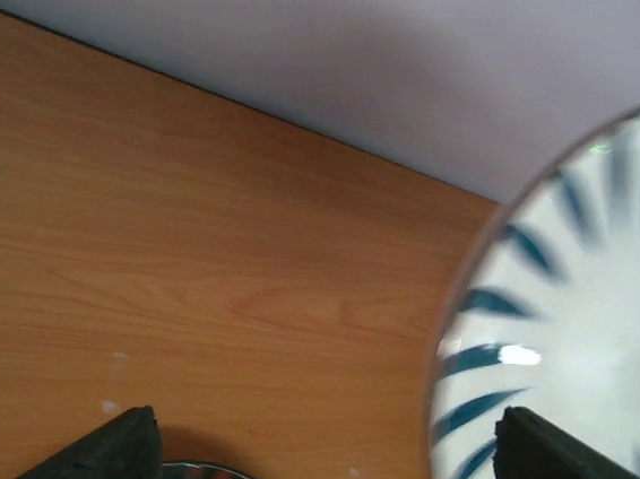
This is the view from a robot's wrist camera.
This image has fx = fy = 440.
From the hand's current position, the plate at pixel 568,324 is to the right.
Projected onto the approach axis, the distance from the fingertips to the plate at pixel 568,324 comes to 78 mm.
